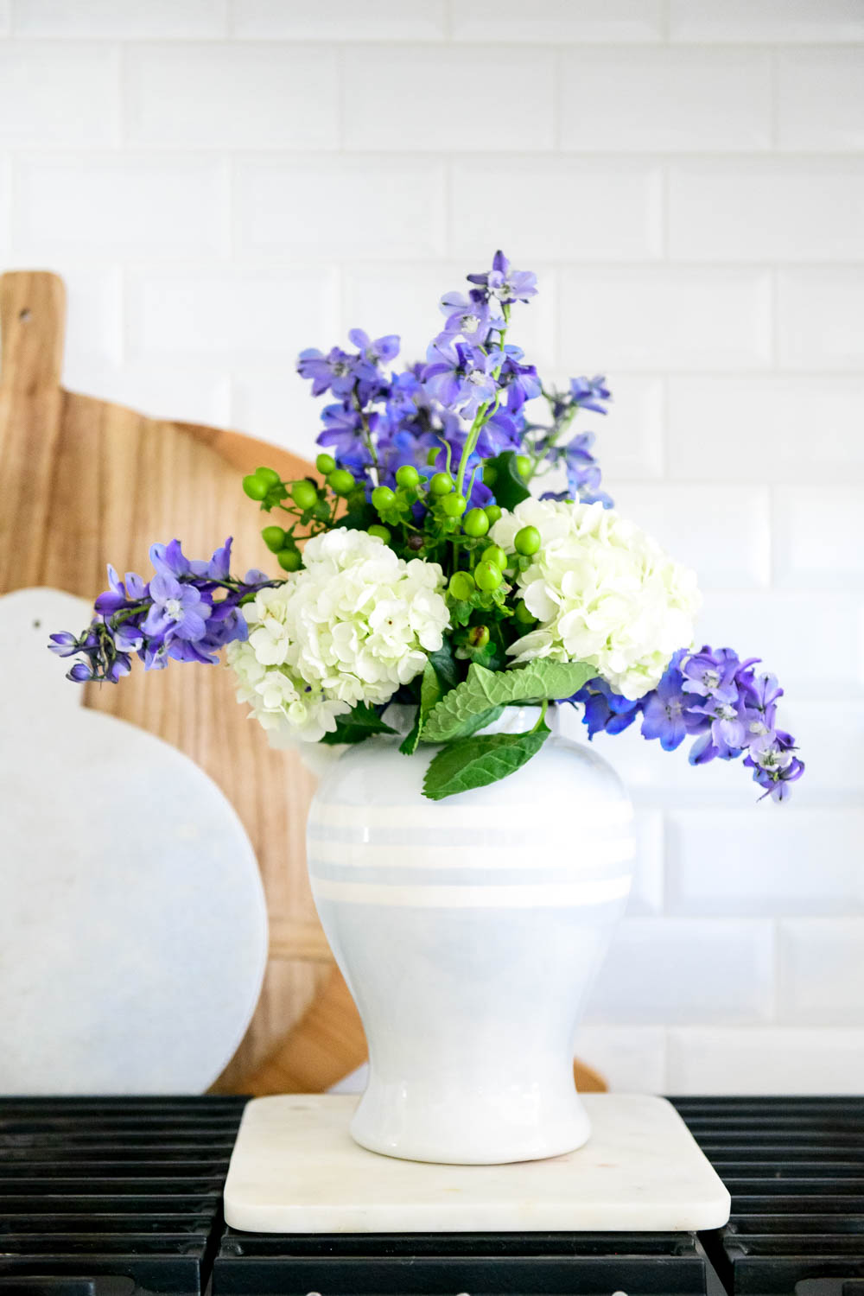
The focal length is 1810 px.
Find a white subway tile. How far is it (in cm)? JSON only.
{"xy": [666, 319], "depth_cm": 136.0}
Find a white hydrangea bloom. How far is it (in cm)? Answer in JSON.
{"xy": [339, 634], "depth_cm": 101.1}
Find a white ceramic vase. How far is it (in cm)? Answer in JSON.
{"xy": [472, 941], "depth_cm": 104.6}
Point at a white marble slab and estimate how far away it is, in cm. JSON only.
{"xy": [466, 1199], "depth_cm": 101.3}
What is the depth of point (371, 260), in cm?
135.5
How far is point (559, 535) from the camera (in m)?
1.04
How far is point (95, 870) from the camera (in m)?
1.32
